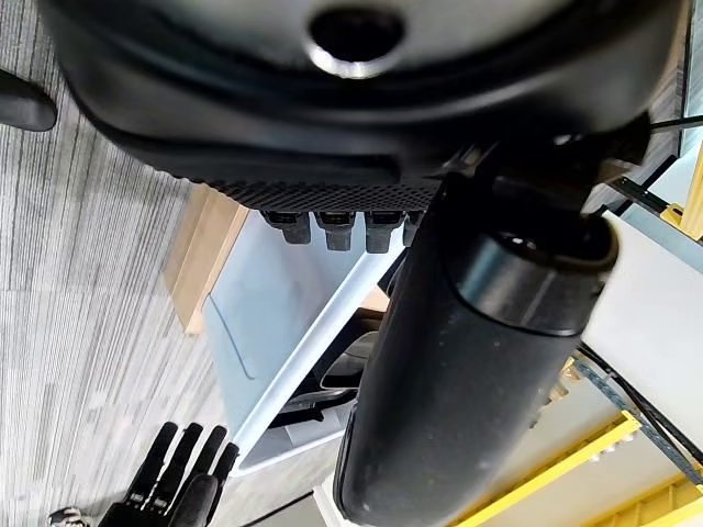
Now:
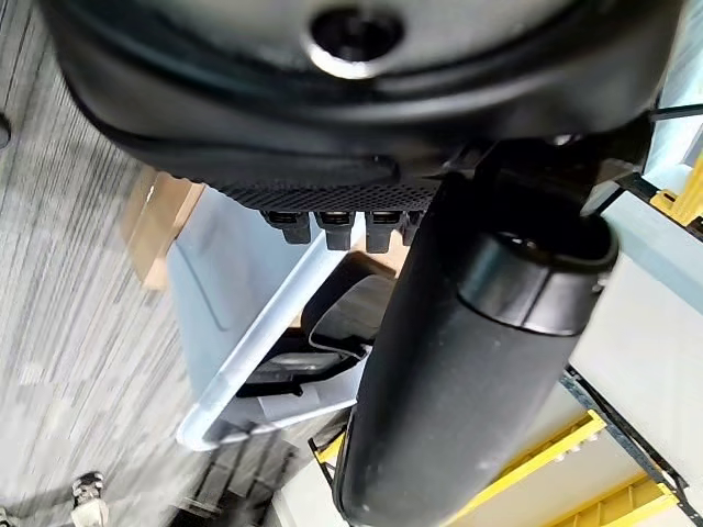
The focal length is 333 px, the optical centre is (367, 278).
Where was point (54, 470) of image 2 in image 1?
[120, 475]
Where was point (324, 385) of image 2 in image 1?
[343, 409]
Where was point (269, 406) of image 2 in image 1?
[296, 433]
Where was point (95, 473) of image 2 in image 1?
hidden
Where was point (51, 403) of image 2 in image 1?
[116, 421]
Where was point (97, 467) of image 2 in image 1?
hidden
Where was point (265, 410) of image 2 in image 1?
[292, 437]
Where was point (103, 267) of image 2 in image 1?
[152, 310]
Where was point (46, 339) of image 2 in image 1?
[109, 371]
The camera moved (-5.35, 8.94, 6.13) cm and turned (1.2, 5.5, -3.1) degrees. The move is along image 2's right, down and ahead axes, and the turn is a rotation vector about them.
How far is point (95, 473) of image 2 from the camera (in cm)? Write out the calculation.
Same point in image 1: hidden, so can't triangulate
Estimated depth ≈ 132.0 cm
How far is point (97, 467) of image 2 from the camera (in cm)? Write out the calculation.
Same point in image 1: hidden, so can't triangulate
Estimated depth ≈ 129.9 cm
